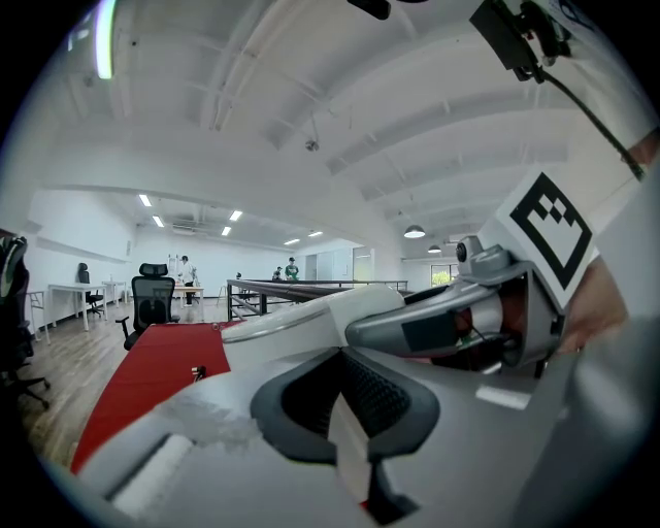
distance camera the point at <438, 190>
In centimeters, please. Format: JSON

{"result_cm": 337.2}

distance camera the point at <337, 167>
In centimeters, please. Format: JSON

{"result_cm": 303.5}

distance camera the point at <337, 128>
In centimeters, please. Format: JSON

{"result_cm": 206.3}

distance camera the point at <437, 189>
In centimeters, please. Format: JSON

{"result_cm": 335.5}

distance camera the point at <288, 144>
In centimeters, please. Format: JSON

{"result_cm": 222.1}

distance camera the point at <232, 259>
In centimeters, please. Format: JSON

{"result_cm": 485.0}

